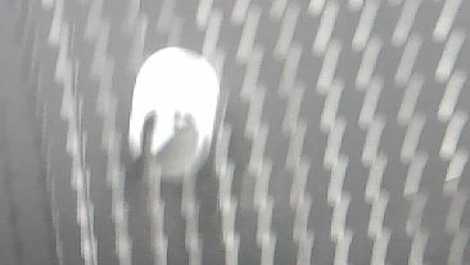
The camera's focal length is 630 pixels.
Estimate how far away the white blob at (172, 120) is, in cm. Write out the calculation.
Actual size ≈ 5.6 cm
Opposite edges: (164, 177), (182, 50)
Size in the image = √((182 − 164)² + (177 − 50)²) = 128 px
Distance = focal length × actual size ÷ size in the image = 630 × 5.6 ÷ 128 = 27.6 cm
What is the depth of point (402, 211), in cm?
27.1
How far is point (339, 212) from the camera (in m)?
0.275
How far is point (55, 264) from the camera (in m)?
0.293
